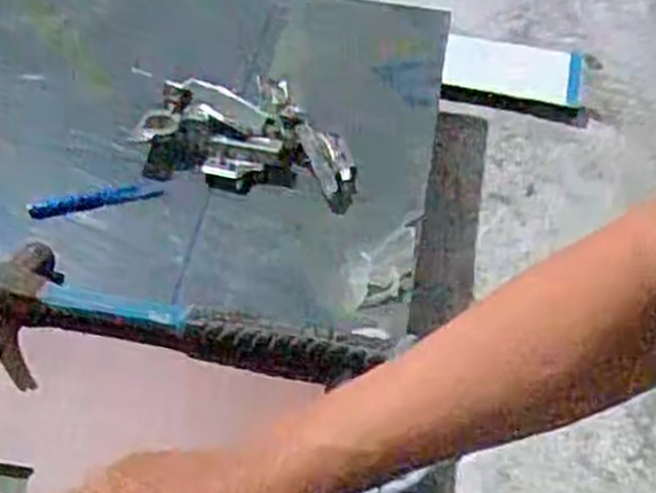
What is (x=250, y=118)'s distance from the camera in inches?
25.89

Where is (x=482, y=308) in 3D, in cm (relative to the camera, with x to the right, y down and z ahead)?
(7.2, 2.9, 41.5)

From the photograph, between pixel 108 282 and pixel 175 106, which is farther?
pixel 175 106

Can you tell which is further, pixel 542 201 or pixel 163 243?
pixel 542 201

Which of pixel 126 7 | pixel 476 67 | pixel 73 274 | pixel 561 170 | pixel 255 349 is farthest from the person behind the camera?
pixel 476 67

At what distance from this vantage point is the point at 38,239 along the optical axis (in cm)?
61.6

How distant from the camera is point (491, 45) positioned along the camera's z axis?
91.9 centimetres

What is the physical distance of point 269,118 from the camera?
0.662m

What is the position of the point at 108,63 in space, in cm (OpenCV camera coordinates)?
(-17.6, -14.7, 69.7)

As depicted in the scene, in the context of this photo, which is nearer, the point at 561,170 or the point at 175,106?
the point at 175,106

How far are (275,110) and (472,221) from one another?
0.225 meters

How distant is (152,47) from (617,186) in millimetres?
445

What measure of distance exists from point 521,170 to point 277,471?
498 millimetres

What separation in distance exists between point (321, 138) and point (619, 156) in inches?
13.41

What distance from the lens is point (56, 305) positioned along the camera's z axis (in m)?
0.541

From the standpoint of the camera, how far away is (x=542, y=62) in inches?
36.87

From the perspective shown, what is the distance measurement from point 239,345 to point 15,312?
143mm

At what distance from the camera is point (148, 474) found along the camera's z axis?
41.8 cm

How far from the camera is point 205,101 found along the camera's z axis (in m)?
0.655

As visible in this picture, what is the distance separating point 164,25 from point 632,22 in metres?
0.586

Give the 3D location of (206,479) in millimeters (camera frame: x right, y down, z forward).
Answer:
(-58, 112, 418)

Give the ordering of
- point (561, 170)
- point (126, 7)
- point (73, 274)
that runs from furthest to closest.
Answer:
point (561, 170) → point (126, 7) → point (73, 274)

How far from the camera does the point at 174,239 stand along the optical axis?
0.637m
